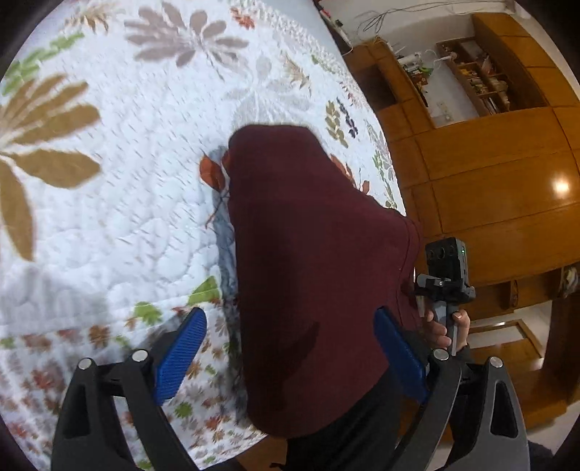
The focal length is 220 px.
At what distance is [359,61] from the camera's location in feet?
4.707

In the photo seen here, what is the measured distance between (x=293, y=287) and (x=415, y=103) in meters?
1.779

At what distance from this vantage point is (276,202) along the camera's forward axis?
14.0 centimetres

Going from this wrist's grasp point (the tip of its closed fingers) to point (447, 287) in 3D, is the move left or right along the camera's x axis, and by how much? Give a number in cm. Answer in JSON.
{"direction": "right", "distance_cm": 19.4}

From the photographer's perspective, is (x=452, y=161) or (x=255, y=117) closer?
(x=255, y=117)

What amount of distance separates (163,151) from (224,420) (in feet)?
0.676

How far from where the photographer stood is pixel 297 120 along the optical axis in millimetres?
255

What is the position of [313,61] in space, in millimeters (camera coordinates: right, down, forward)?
(50, -392, 347)

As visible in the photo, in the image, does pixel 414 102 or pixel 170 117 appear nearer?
pixel 170 117

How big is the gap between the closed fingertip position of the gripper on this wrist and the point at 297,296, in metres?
0.008

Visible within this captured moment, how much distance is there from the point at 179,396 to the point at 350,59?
2386 mm

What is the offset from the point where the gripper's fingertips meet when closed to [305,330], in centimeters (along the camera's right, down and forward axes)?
(1.0, 1.8, 0.4)

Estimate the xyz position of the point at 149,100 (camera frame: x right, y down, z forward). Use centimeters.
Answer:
(-10.7, -11.2, 11.8)

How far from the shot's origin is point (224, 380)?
0.140 m

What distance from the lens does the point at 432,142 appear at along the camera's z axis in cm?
117.1

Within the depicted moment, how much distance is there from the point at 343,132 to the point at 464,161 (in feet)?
4.248

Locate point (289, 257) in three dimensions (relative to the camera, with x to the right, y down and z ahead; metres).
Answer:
(0.000, 0.007, 0.136)

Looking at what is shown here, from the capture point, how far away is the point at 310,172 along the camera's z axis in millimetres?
159

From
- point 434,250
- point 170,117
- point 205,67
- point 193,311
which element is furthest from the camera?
point 434,250

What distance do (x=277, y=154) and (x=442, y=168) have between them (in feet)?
4.927

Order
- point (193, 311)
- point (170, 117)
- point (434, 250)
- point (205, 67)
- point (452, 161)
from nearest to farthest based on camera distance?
1. point (193, 311)
2. point (170, 117)
3. point (205, 67)
4. point (434, 250)
5. point (452, 161)

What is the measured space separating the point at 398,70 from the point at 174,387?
211.8 cm

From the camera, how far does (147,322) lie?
10.9cm

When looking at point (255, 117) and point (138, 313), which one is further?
point (255, 117)

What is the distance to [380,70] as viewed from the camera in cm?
133.1

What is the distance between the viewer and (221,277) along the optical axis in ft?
0.513

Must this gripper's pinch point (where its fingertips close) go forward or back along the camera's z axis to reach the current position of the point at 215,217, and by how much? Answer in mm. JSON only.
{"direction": "forward", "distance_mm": 29}
